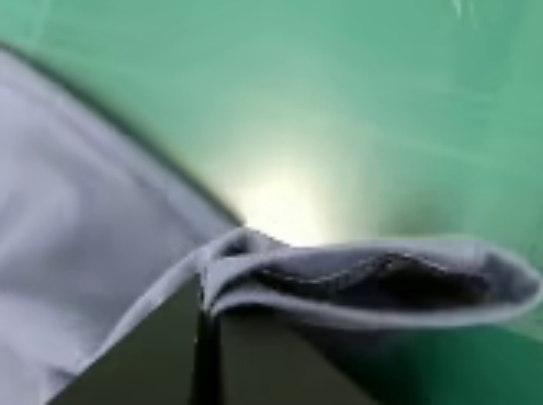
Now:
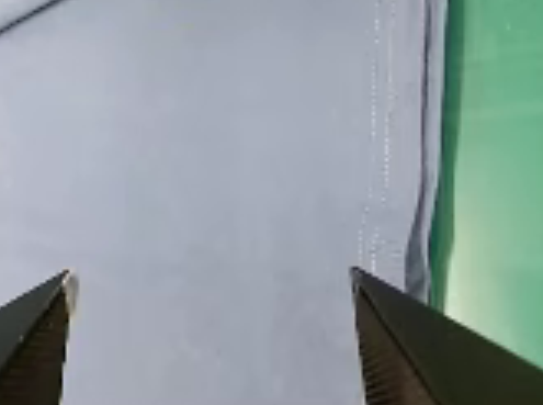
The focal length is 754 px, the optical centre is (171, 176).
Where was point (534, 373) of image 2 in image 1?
on the gripper
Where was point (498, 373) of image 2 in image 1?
on the gripper
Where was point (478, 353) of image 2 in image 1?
on the gripper
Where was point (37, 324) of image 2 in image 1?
on the gripper
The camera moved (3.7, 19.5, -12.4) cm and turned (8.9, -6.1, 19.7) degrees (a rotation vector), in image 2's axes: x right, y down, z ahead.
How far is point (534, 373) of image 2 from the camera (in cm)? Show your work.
Same point in image 1: it moves with the camera, so can't triangulate
Depth ≈ 12.0 cm
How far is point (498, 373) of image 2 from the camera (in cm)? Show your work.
Same point in image 1: it moves with the camera, so can't triangulate
Depth ≈ 12.0 cm
